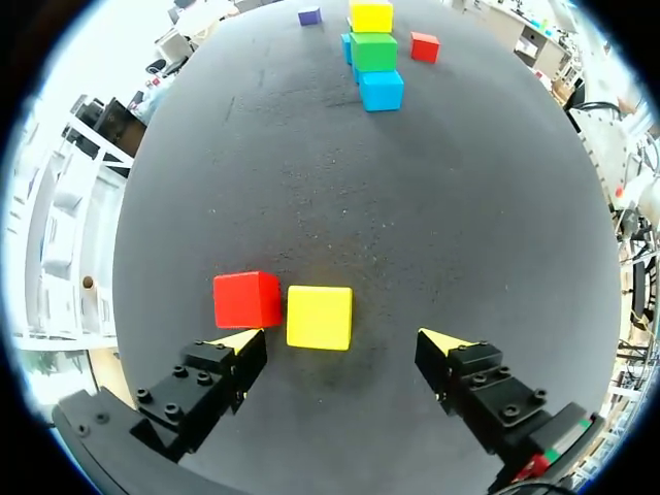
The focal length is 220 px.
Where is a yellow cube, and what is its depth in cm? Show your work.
Position in the image: (320, 311)
Edges: (286, 316), (350, 319)
Size in the image = √((350 − 286)² + (319 − 316)²) = 64 px
Actual size ≈ 3.1 cm
Distance = focal length × actual size ÷ size in the image = 220 × 3.1 ÷ 64 = 10.7 cm
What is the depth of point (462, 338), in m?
0.118
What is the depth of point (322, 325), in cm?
10.0
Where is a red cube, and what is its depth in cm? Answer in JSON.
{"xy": [245, 298], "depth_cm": 10.9}
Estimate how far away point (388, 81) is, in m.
0.125
